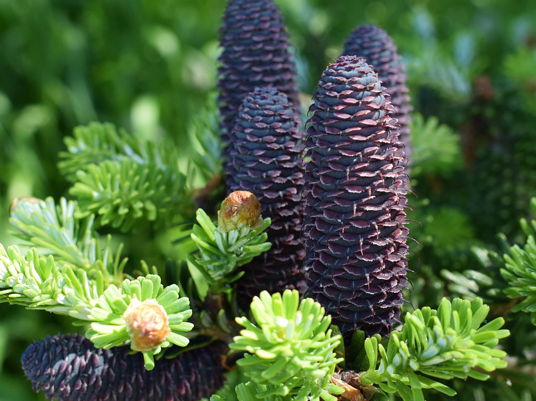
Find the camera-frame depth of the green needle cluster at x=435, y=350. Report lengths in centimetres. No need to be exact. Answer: 19
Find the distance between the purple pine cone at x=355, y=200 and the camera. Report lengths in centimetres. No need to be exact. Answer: 21
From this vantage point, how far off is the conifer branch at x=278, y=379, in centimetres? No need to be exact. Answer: 19
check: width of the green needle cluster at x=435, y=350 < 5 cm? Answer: Yes
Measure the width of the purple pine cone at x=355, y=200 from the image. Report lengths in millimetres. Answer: 23
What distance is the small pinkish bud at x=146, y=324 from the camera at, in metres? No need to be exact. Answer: 0.19
